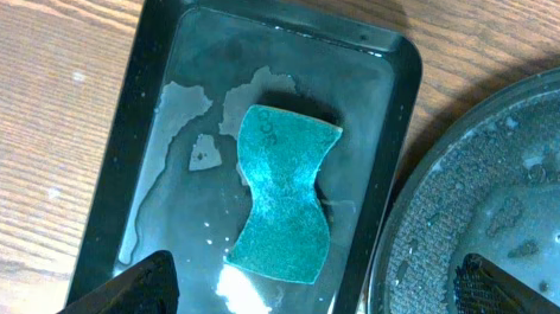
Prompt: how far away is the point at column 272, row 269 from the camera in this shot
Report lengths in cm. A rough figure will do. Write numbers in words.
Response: Twenty-seven centimetres

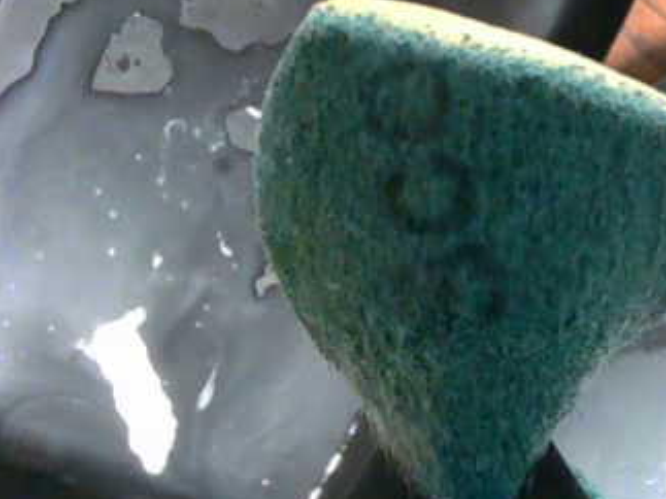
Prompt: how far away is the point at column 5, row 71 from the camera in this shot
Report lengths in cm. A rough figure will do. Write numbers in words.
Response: Twenty-four centimetres

